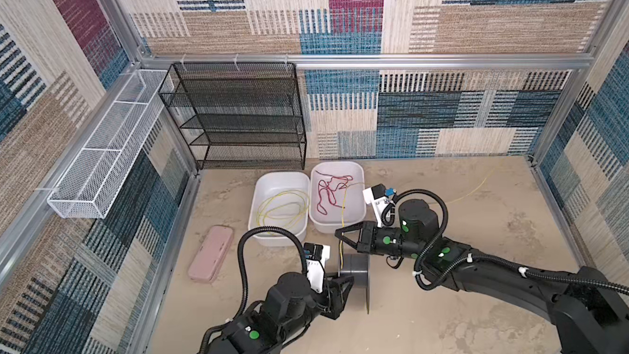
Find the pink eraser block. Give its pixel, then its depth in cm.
(206, 265), 95.4 cm
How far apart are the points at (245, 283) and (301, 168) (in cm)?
51.4
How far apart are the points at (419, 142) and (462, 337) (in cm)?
64.9
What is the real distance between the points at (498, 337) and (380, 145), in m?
0.69
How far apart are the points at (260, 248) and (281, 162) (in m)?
0.26
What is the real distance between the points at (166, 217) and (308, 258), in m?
0.64
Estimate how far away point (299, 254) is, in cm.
64.8
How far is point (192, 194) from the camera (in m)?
1.18
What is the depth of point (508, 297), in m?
0.55
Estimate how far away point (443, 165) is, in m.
1.23
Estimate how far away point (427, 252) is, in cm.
65.8
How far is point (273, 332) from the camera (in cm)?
58.1
